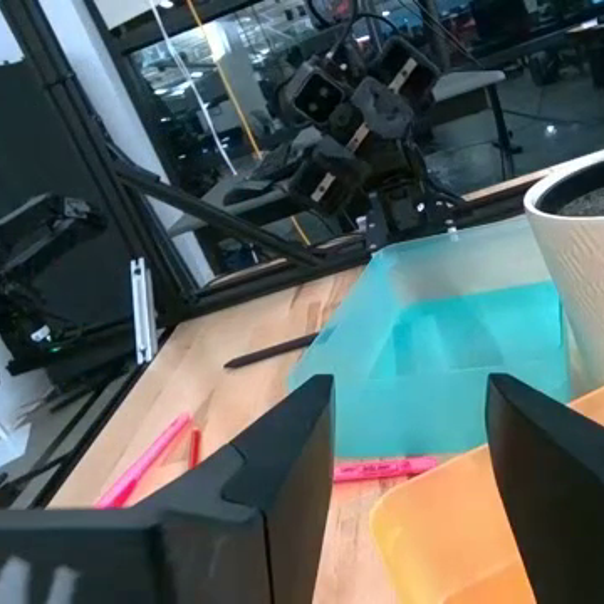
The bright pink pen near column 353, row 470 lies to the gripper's left.
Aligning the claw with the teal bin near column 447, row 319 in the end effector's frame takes 6.7 cm to the right and 14.7 cm down.
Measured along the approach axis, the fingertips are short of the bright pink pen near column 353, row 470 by 21.0 cm.
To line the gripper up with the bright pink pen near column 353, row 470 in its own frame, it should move 2.0 cm to the left and 18.2 cm down.
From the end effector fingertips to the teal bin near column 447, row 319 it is 42.8 cm.
